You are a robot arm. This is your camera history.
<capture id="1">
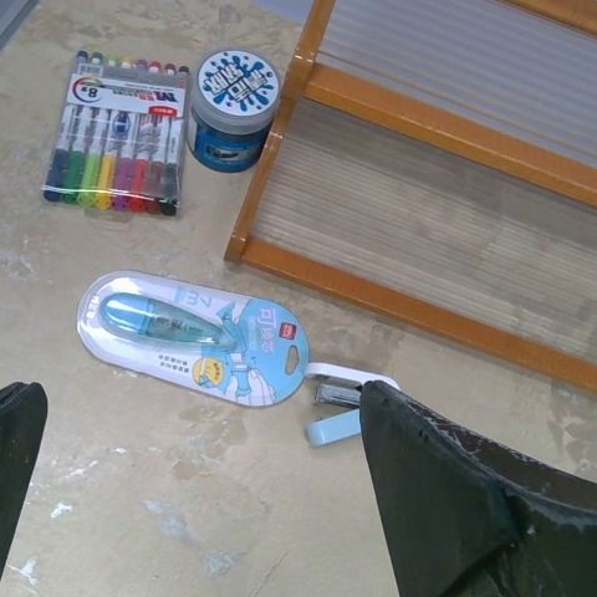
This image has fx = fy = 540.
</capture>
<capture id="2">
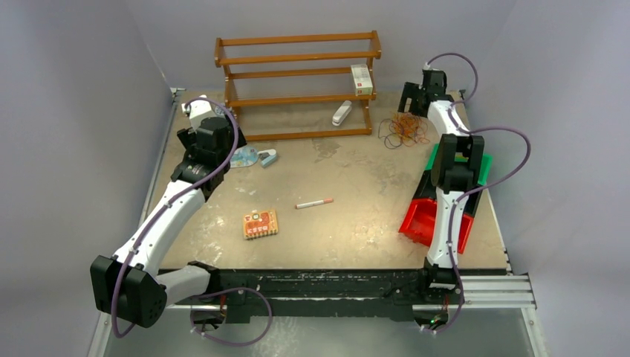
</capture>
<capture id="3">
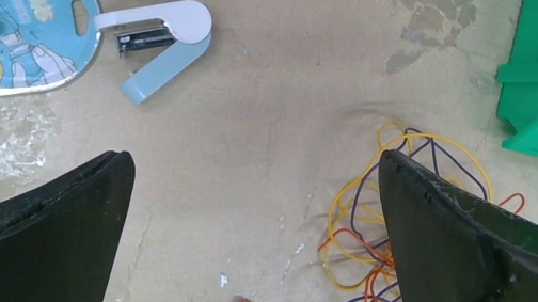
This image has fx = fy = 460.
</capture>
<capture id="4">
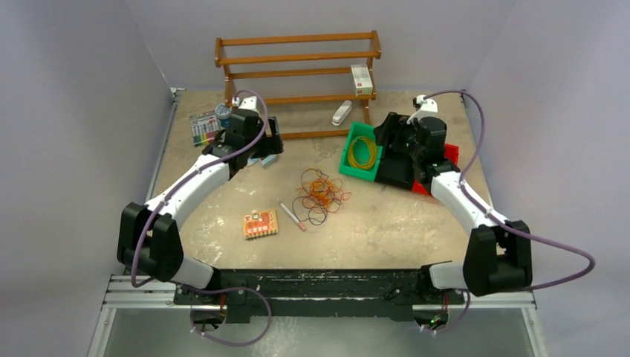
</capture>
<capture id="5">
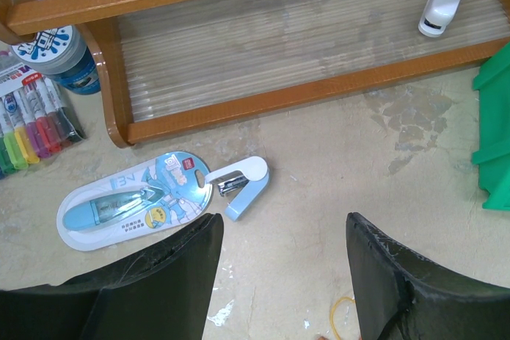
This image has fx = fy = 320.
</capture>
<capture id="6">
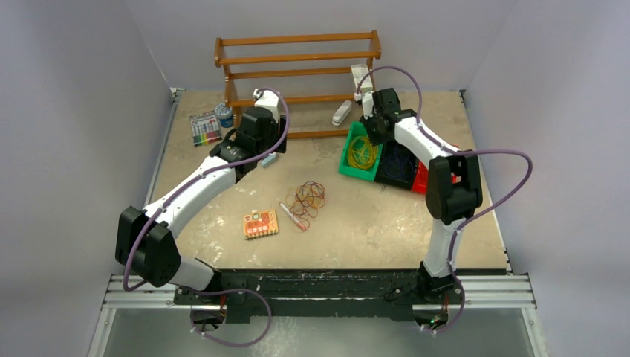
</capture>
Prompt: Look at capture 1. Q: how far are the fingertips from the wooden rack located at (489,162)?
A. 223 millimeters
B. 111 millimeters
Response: A. 223 millimeters

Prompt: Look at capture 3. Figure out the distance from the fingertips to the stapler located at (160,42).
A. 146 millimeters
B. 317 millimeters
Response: A. 146 millimeters

